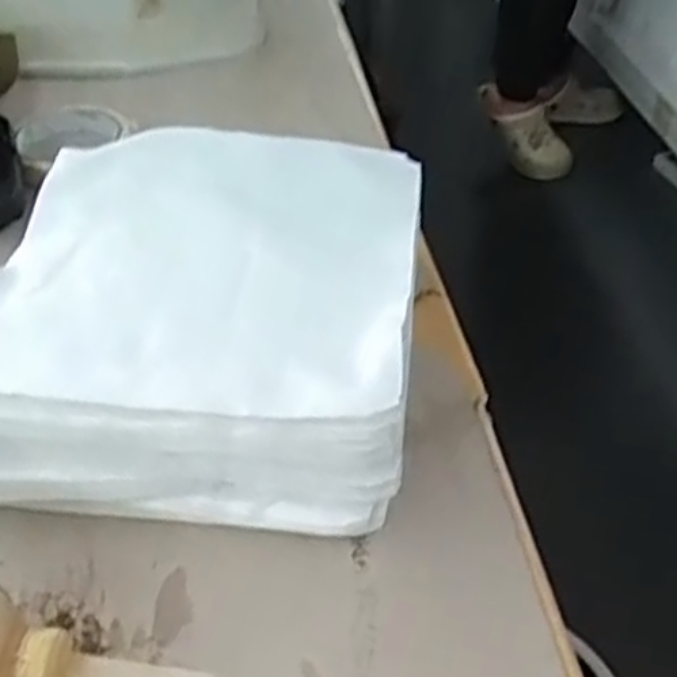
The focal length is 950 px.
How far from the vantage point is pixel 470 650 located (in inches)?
15.78

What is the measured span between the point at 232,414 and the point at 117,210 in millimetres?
167

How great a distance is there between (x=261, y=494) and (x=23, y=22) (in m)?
0.560

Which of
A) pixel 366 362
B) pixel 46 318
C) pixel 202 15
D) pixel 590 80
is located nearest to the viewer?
pixel 366 362

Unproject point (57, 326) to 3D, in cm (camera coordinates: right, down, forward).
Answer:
(-13.4, -0.6, 44.9)

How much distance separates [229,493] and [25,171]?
339 mm

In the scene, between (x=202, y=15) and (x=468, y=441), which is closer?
(x=468, y=441)

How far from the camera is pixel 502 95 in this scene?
2.170 meters

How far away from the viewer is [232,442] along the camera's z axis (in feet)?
1.336

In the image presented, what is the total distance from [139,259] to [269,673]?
215 mm

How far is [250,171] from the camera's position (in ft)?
1.731

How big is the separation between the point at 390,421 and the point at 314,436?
0.033m

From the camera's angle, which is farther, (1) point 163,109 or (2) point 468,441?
(1) point 163,109

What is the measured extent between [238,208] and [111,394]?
14.7cm

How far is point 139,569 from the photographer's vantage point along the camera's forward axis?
43.3cm

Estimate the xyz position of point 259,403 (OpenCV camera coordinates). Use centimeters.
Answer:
(-3.3, 2.7, 39.9)

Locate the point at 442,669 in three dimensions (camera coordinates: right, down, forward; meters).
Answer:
(0.043, 0.138, 0.394)

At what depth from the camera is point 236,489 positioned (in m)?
0.425

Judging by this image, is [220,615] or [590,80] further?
[590,80]

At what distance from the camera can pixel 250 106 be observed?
814 mm

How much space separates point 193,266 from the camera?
1.556ft

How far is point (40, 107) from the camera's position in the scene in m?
0.737

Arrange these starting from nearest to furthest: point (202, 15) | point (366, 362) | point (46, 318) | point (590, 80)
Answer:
point (366, 362) < point (46, 318) < point (202, 15) < point (590, 80)
